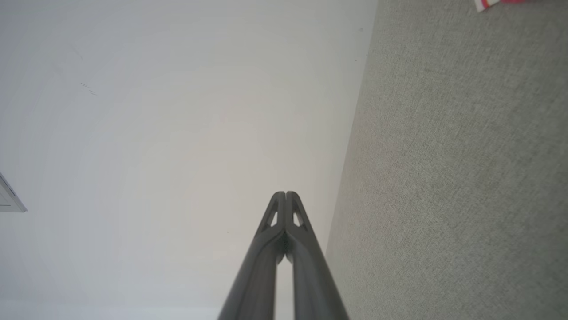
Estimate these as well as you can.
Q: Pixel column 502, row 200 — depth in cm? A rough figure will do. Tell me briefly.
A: 12 centimetres.
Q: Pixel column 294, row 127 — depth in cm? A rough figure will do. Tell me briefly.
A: 55 centimetres.
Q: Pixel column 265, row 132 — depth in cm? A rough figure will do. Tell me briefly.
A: 55 centimetres.
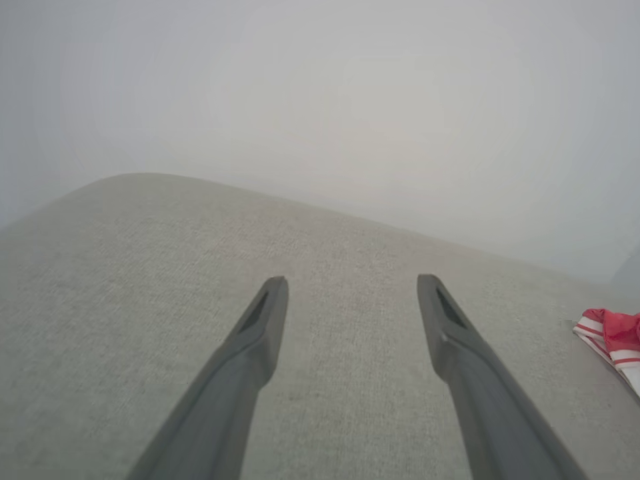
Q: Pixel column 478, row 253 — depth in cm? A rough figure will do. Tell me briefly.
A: 44 centimetres.
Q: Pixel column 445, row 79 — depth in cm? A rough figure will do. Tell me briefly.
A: 55 centimetres.
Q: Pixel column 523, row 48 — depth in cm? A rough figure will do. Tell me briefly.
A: 51 centimetres.
